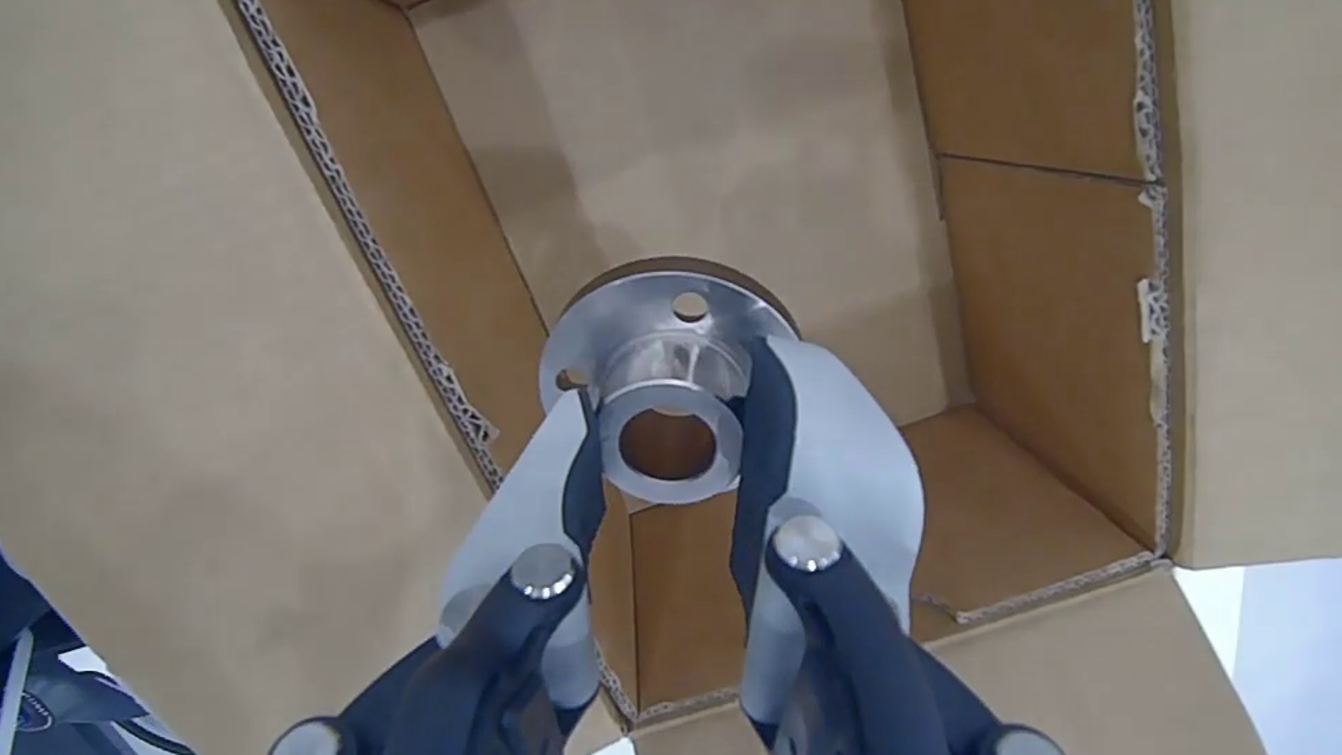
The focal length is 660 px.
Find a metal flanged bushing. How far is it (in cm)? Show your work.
Position in the image: (660, 338)
Opposite edges: (612, 482), (702, 262)
Apparent size = sqrt((702 - 612)^2 + (482 - 262)^2) = 238 px
Physical size ≈ 4.5 cm
Depth = focal length * physical size / apparent size = 660 * 4.5 / 238 = 12.5 cm
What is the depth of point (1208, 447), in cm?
22.4
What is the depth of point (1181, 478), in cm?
23.5
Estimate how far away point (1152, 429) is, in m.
0.23
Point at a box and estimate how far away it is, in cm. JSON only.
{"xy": [1127, 76], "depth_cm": 18.3}
